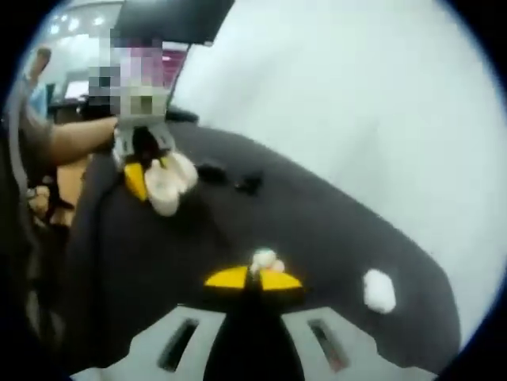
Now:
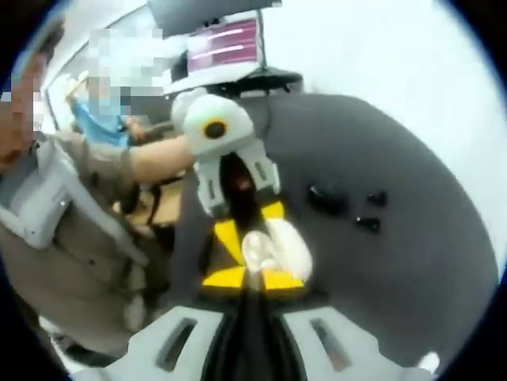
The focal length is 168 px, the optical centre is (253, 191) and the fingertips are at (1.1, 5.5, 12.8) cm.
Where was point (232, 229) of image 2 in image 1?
[138, 168]
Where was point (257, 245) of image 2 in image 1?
[158, 170]
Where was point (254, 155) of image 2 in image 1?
[160, 130]
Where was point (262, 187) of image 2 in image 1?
[163, 148]
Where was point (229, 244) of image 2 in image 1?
[134, 177]
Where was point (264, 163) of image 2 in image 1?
[167, 136]
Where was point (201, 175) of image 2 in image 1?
[118, 138]
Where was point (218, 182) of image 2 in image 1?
[131, 143]
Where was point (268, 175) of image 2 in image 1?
[168, 142]
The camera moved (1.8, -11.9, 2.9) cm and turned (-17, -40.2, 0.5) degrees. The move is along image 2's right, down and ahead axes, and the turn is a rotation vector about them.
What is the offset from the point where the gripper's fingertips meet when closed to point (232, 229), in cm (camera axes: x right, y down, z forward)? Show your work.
Match in image 1: (138, 168)
Lens distortion: large, but it has little effect on this depth
Corrected for the turn = (138, 168) rotated by (17, 40.2, -0.5) degrees = (267, 121)
Parallax in y = 121 − 229 = -108 px
Pixels from centre = 121 − 191 = -70 px
Depth = (focal length × move down − pixels from centre × move ahead) / parallax = (168 × (-11.9) − (-70) × 2.9) / (-108) = (-1999.2 − (-203)) / (-108) = -1796.2 / (-108) = 16.6 cm
Right of the camera ≈ -2.2 cm
Down from the camera ≈ 3.9 cm
Offset = (right, down, depth) − fingertips = (-2.2, 3.9, 16.6) − (1.1, 5.5, 12.8) = (-3.3, -1.6, 3.8) cm
Would the fingertips close on that exact spot? no
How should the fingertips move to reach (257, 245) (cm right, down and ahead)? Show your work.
Match in image 1: (158, 170)
Lens distortion: large, but it has little effect on this depth
Corrected for the turn = (158, 170) rotated by (17, 40.2, -0.5) degrees = (283, 120)
Parallax in y = 120 − 245 = -125 px
Pixels from centre = 120 − 191 = -71 px
Depth = (focal length × move down − pixels from centre × move ahead) / parallax = (168 × (-11.9) − (-71) × 2.9) / (-125) = (-1999.2 − (-205.9)) / (-125) = -1793.3 / (-125) = 14.3 cm
Right of the camera ≈ 0.4 cm
Down from the camera ≈ 4.8 cm
Offset = (right, down, depth) − fingertips = (0.4, 4.8, 14.3) − (1.1, 5.5, 12.8) = (-0.7, -0.7, 1.5) cm
Would the fingertips close on that exact spot? no
